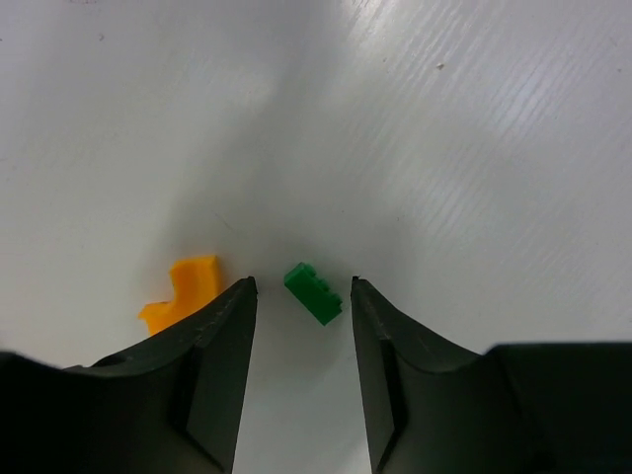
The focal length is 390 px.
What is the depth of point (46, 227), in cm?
13.8
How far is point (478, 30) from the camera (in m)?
0.129
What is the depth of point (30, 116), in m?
0.128
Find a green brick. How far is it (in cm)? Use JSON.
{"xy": [310, 288], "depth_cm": 14.9}
